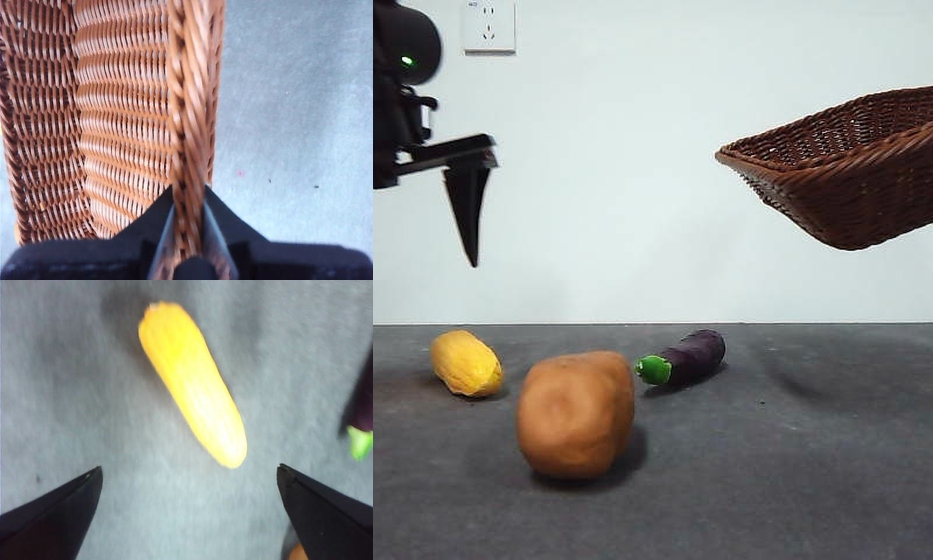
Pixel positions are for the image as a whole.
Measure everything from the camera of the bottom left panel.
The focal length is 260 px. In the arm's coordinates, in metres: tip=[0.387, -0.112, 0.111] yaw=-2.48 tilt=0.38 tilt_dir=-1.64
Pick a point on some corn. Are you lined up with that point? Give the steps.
Corn: pixel (192, 381)
Going straight down, the gripper lands at: (162, 443)
Offset right in the image ≈ 0.016 m
Offset up in the image ≈ 0.050 m
Image right, in the arm's axes = (cos(yaw), sin(yaw)) = (cos(-2.48), sin(-2.48)) = (-0.789, -0.614)
Image up, in the arm's axes = (-sin(yaw), cos(yaw)) = (0.614, -0.789)
Move = offset right × image right + offset up × image up = 0.016 × (-0.789, -0.614) + 0.050 × (0.614, -0.789) = (0.018, -0.049) m
Goal = tip + move = (0.387, -0.112) + (0.018, -0.049) = (0.405, -0.161) m
Distance to move = √(0.018² + (-0.049)²) = 0.052 m
Lined up (within 0.02 m)? 0.052 ≥ 0.02, so no
